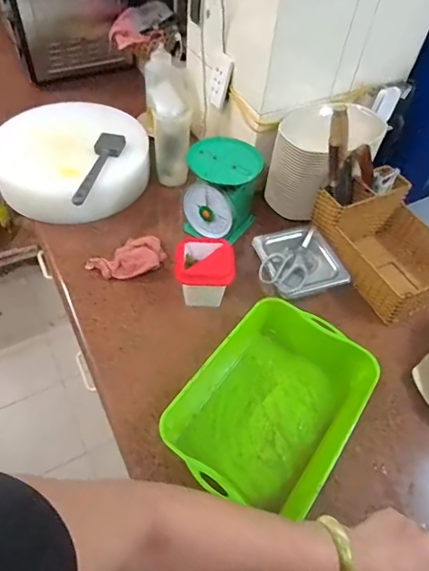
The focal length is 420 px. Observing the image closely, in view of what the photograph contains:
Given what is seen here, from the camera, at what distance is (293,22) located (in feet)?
2.66

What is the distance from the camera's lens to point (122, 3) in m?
1.31

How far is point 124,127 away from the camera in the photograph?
1.05 metres

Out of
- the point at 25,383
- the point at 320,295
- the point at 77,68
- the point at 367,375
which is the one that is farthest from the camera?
the point at 25,383

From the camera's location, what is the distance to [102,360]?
0.82m

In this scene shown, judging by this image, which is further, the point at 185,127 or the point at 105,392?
the point at 185,127

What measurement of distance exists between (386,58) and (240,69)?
363 mm

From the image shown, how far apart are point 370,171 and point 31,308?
141.1 centimetres

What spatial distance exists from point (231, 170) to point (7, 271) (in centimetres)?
131.4

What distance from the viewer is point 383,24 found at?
92.0cm

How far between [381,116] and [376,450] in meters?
0.77

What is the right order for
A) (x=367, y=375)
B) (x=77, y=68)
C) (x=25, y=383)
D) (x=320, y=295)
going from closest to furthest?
(x=367, y=375) < (x=320, y=295) < (x=77, y=68) < (x=25, y=383)

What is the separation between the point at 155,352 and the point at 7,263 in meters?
1.27

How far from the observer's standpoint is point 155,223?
1179mm

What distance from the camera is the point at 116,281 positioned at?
0.92 metres

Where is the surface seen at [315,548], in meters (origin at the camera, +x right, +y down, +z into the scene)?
(0.095, 0.248, 0.411)

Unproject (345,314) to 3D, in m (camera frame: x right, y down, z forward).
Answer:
(0.282, 0.062, 0.918)

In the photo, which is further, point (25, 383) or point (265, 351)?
point (25, 383)

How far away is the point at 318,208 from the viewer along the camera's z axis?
37.92 inches

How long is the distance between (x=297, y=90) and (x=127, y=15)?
0.73 meters

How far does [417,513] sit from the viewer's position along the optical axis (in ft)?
2.26

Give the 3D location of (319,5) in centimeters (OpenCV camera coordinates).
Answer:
(20.4, -54.6, 81.2)

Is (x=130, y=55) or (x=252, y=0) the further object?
(x=130, y=55)
